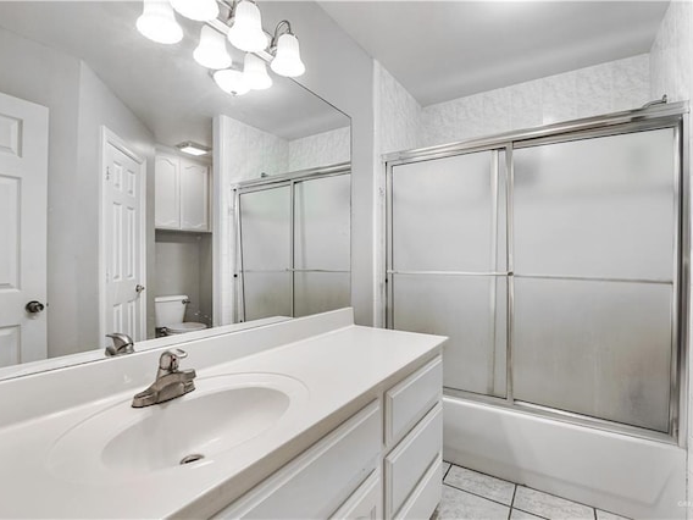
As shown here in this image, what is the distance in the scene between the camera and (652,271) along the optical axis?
1.44 m

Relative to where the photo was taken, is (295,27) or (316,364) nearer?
(316,364)

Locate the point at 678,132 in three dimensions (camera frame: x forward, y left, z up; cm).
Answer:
(137, -146, 56)

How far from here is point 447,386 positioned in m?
2.00

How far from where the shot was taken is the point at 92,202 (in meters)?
0.89

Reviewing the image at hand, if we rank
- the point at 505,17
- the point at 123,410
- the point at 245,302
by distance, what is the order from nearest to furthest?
the point at 123,410 → the point at 245,302 → the point at 505,17

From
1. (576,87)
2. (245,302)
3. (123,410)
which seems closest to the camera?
(123,410)

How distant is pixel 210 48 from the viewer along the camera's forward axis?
116 centimetres

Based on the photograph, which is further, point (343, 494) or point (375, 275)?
point (375, 275)

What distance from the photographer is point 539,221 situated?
1723mm

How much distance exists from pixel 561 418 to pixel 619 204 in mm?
1109

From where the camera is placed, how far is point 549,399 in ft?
5.54

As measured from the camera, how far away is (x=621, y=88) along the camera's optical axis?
81.9 inches

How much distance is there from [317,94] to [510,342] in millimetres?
1716

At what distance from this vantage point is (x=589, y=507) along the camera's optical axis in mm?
1517

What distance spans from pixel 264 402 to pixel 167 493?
0.46m

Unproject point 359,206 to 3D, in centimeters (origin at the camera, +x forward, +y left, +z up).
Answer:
(204, -8, 33)

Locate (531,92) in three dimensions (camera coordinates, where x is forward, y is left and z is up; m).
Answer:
(2.38, -1.38, 1.25)

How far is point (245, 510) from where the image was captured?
1.88 feet

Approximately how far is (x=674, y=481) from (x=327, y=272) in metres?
1.80

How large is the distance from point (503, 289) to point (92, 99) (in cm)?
194

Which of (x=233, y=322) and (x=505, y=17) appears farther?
(x=505, y=17)

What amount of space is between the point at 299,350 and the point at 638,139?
1.82 m
